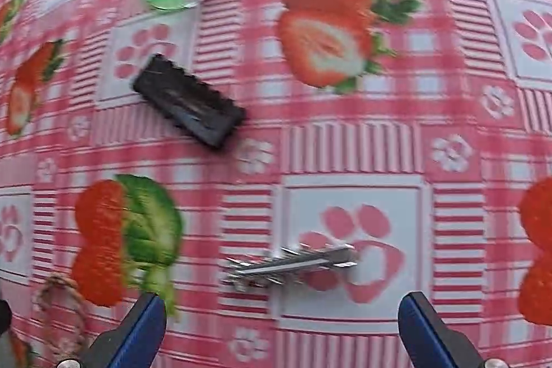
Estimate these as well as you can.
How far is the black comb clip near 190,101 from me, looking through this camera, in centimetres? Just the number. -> 17.8
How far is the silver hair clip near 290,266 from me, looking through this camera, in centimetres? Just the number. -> 15.5
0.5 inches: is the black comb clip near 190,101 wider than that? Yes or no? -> yes
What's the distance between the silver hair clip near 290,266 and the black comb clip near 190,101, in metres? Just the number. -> 0.103
